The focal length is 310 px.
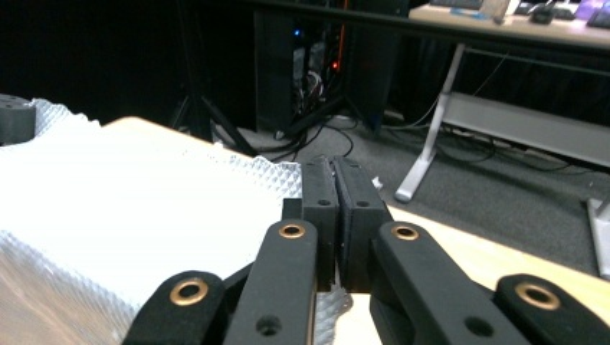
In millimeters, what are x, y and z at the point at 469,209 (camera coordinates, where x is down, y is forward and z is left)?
(157, 1325, -703)

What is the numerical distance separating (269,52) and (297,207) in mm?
1542

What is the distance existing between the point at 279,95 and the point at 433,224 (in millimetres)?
1334

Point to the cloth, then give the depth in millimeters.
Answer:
(130, 222), 147 millimeters

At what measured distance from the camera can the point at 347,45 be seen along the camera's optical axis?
181.0 centimetres

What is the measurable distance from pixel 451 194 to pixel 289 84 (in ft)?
3.00

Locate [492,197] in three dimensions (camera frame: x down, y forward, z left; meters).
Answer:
(0.113, 1.384, -0.838)

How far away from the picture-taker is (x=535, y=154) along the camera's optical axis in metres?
1.64

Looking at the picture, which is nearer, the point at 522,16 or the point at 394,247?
the point at 394,247

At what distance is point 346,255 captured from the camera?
8.0cm

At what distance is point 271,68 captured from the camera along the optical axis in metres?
1.55

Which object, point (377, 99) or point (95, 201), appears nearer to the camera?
point (95, 201)

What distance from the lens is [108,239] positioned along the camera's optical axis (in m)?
0.14

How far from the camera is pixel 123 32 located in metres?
1.19

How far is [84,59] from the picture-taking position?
111.6cm

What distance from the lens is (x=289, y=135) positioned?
1689mm

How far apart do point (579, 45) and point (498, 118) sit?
2.119 feet

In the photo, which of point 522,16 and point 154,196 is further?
point 522,16
